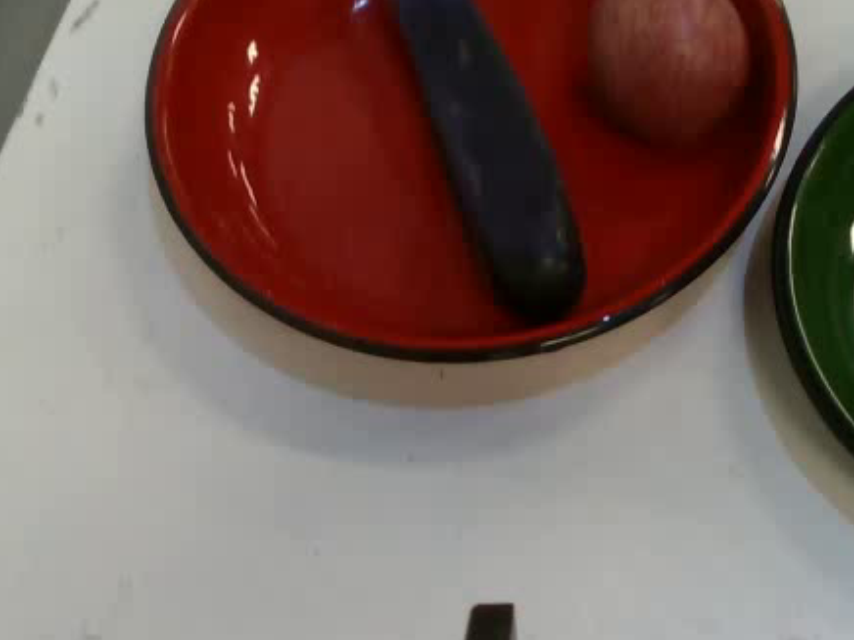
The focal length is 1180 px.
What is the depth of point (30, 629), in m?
0.406
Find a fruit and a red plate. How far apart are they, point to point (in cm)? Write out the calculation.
Fruit: at (670, 59), depth ~ 42.5 cm
Red plate: at (296, 165), depth ~ 47.6 cm
Offset across the image ~ 14.7 cm
Depth offset = 47.6 - 42.5 = 5.1 cm
Total distance = sqrt(offset across the image**2 + depth offset**2) = sqrt(14.7**2 + 5.1**2) = 15.6 cm
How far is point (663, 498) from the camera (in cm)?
41.3
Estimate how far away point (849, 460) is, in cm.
41.6
